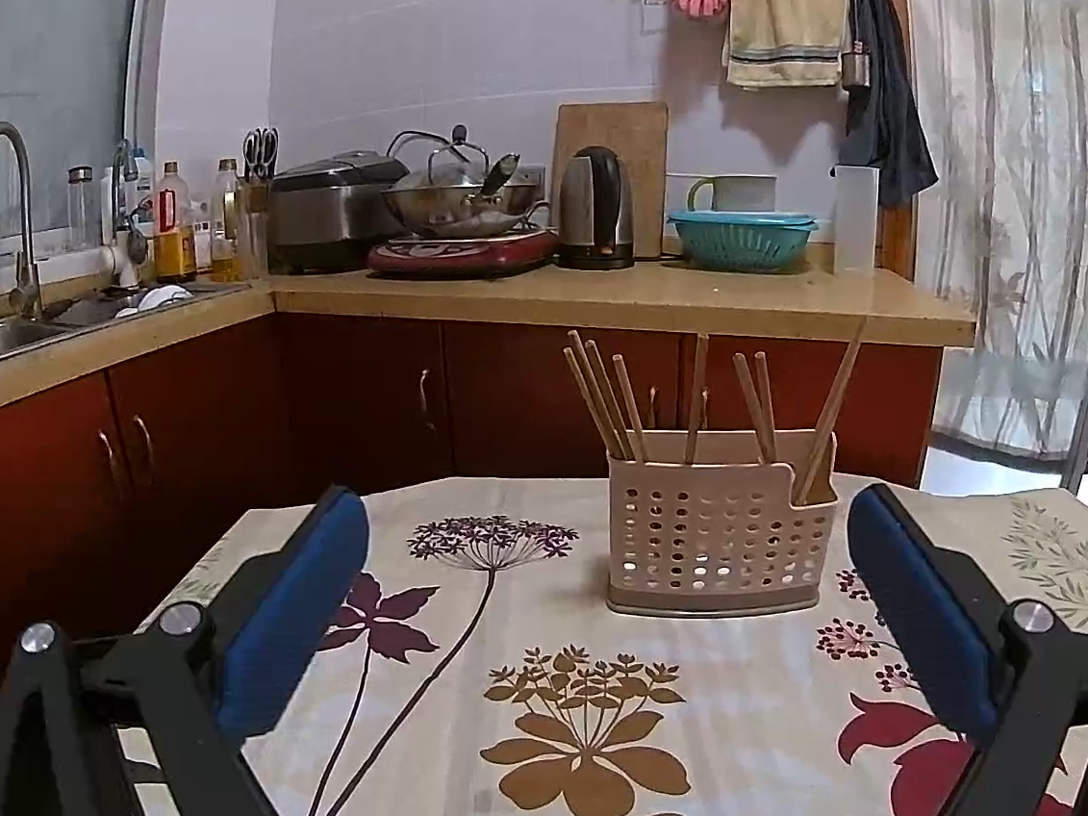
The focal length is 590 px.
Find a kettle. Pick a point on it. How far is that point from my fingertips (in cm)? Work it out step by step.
Where the fingertips would meet: pixel (608, 484), depth ≈ 13.1 cm
Kettle: pixel (597, 209), depth ≈ 106.1 cm
Ahead = object depth - fingertip depth = 106.1 - 13.1 = 93.0 cm
Right of the fingertips ≈ -2.1 cm
Down from the fingertips ≈ -25.2 cm
Total distance = sqrt(ahead^2 + right^2 + down^2) = sqrt(93.0^2 + (-2.1)^2 + (-25.2)^2) = 96.4 cm
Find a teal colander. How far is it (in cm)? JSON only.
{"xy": [744, 238], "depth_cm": 103.4}
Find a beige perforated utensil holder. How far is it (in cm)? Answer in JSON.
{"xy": [720, 536], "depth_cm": 42.7}
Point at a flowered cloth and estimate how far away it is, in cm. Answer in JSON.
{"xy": [593, 757], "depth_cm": 30.3}
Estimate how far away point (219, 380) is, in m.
0.813
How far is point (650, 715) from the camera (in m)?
0.341
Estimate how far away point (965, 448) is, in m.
1.441
